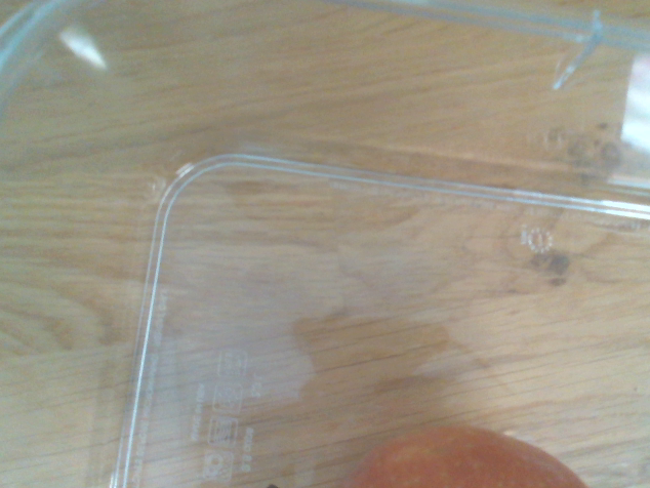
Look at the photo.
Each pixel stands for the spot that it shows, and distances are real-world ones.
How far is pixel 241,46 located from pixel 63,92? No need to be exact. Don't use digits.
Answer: fifty-nine millimetres
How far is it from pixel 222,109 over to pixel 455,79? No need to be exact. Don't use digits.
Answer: seventy-eight millimetres
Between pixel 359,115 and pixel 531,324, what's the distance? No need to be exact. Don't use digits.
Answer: eighty-nine millimetres
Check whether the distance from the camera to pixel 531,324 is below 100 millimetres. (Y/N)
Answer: N
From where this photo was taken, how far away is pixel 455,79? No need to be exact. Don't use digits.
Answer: two hundred seven millimetres
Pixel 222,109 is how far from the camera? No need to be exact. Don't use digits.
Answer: two hundred three millimetres
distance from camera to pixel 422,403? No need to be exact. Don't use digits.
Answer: two hundred one millimetres
